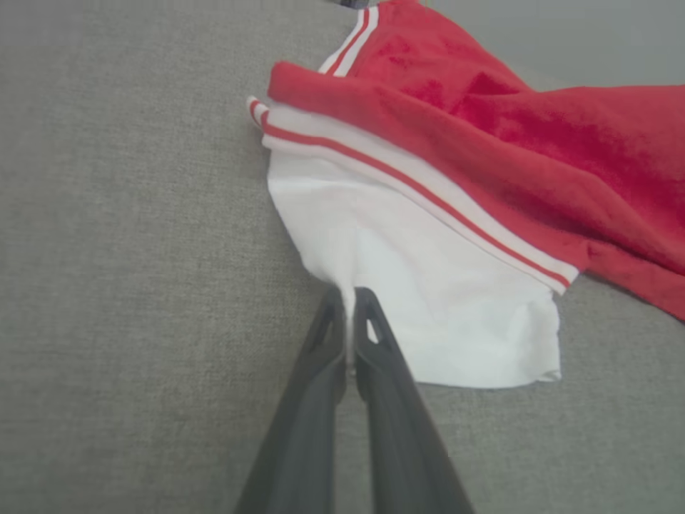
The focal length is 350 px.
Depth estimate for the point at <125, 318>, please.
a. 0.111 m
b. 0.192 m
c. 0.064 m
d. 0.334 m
a.
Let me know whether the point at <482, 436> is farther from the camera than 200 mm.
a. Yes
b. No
b.
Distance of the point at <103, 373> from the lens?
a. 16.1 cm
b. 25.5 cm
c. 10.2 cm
c.
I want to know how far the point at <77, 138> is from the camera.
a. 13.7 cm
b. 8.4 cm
a.
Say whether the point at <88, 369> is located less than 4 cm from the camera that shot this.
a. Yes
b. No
b.
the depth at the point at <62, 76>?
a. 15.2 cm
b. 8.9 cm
a.
